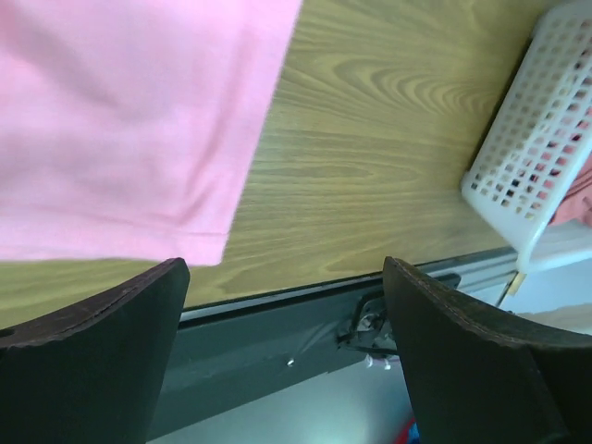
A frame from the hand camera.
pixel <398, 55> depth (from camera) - 26.8 cm
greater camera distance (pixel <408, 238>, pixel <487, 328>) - Pixel <408, 238>
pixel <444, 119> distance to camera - 33.6 cm
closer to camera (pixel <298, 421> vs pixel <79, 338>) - Pixel <79, 338>
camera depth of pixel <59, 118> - 17.2 cm
